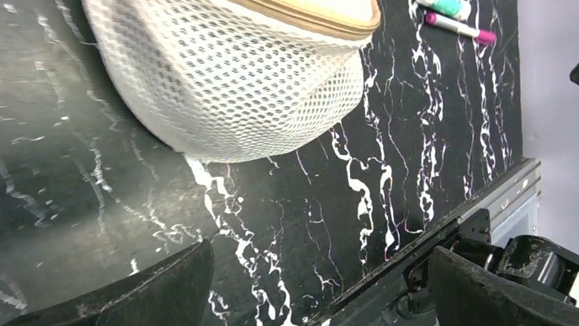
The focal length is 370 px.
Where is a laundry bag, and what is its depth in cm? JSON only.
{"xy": [236, 73], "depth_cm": 16.7}
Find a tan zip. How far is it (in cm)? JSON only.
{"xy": [313, 18], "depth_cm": 16.1}
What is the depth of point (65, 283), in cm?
22.5
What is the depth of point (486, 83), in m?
0.506
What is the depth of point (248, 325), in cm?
31.8
